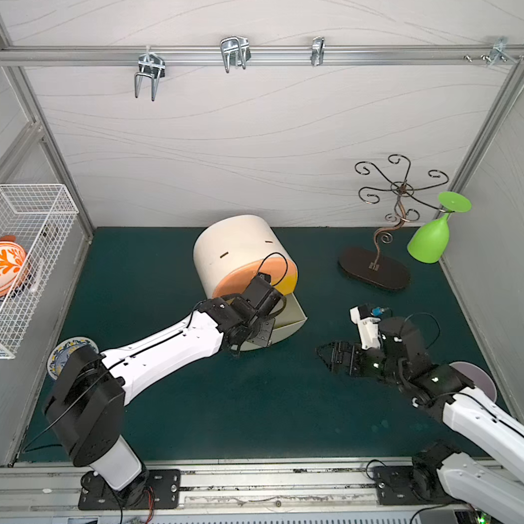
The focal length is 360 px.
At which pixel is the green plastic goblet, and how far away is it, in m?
(426, 245), 0.894 m
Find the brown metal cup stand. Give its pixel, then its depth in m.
(376, 269), 1.114 m
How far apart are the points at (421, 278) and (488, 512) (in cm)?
65.3
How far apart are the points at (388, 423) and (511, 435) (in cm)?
37.4
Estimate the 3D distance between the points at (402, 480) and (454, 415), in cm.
30.7
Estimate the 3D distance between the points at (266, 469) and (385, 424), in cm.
29.0
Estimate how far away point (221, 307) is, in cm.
61.2
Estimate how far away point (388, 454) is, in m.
0.830
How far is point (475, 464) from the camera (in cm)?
61.7
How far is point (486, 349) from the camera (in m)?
1.015
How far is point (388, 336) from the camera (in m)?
0.648
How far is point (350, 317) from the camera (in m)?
0.773
